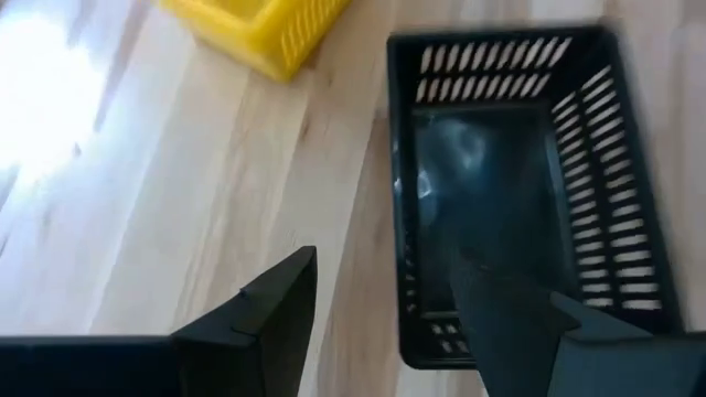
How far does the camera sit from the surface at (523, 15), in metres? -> around 0.241 m
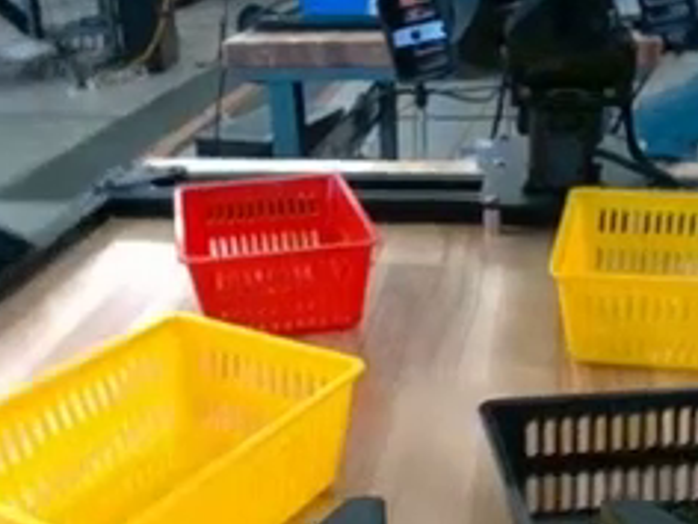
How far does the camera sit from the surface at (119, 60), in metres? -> around 4.686 m
